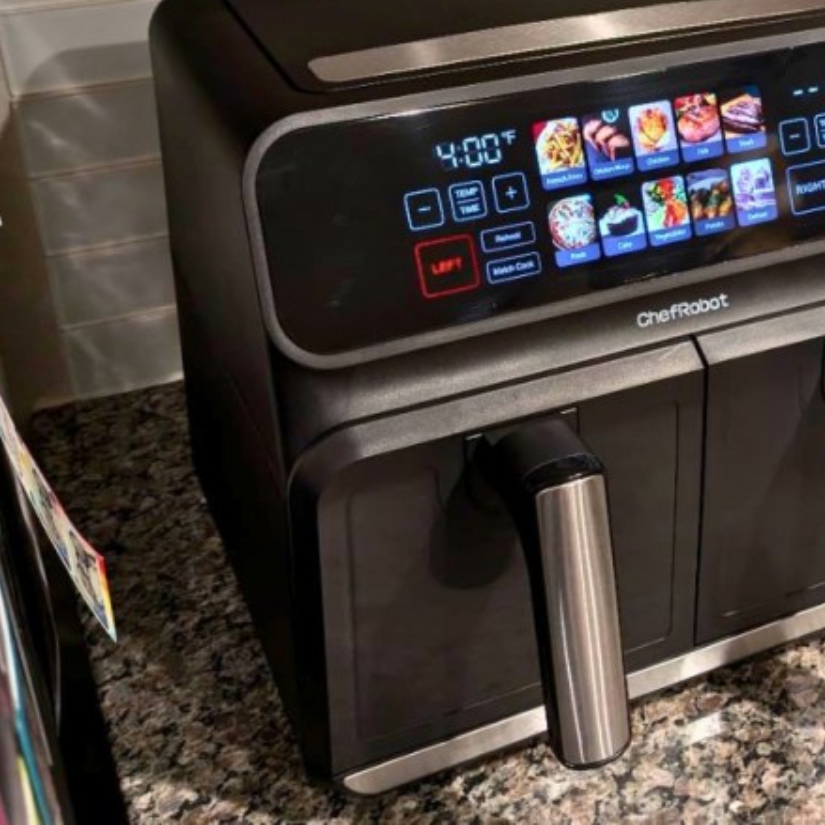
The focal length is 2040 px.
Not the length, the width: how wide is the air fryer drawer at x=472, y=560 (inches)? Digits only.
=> 8.0
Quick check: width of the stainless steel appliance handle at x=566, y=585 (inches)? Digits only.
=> 1.3
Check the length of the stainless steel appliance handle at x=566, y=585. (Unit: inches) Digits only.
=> 5.6
